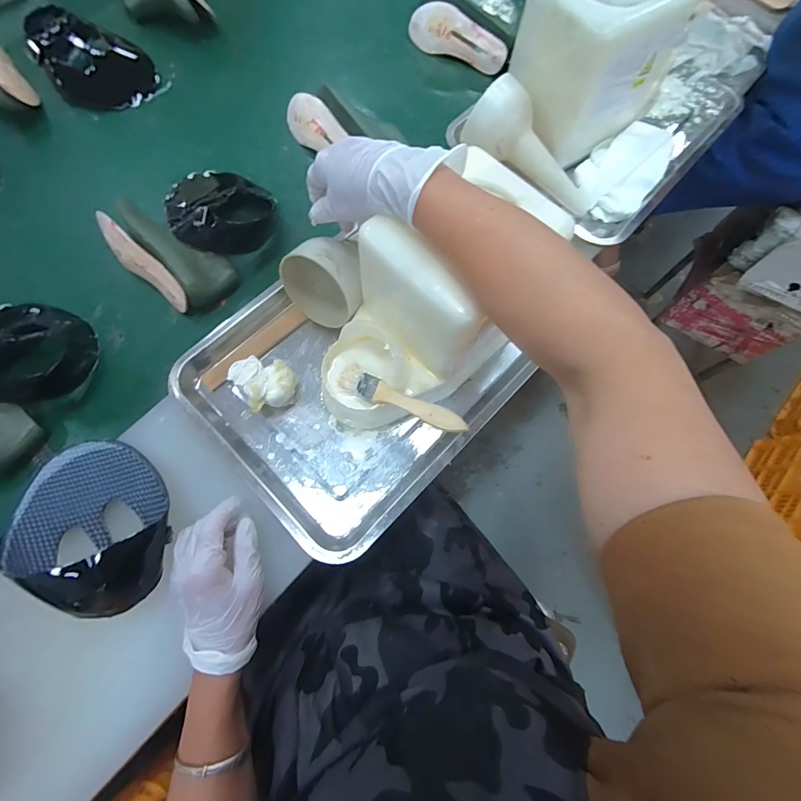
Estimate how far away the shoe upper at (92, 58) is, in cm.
60.9
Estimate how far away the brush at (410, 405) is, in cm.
35.3
